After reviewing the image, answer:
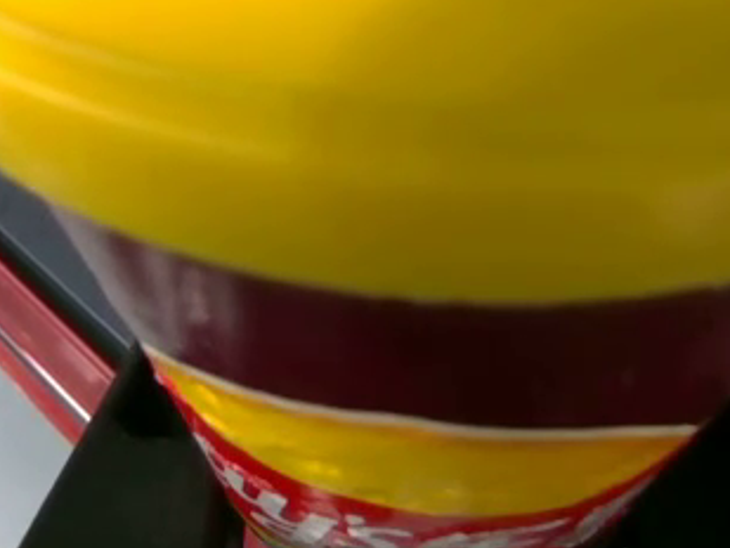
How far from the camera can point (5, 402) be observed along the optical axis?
4.080ft

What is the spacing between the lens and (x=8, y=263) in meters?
0.332

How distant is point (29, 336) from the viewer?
328mm

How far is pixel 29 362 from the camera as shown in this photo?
33.4cm

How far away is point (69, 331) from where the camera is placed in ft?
1.030

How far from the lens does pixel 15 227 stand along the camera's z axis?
34.0cm
